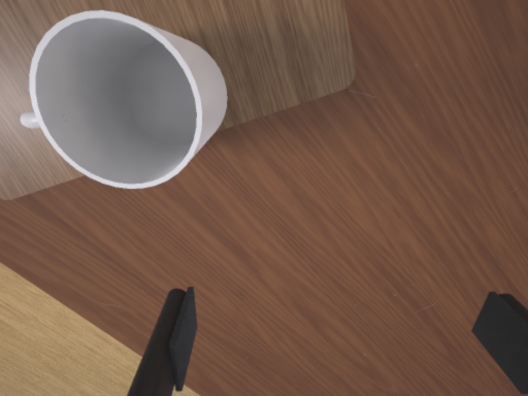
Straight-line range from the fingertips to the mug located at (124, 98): 24.2 centimeters.
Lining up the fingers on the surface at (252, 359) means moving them 4.1 centimeters left and 28.0 centimeters down.
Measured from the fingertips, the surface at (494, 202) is 28.3 centimeters away.
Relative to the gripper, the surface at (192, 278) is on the left.
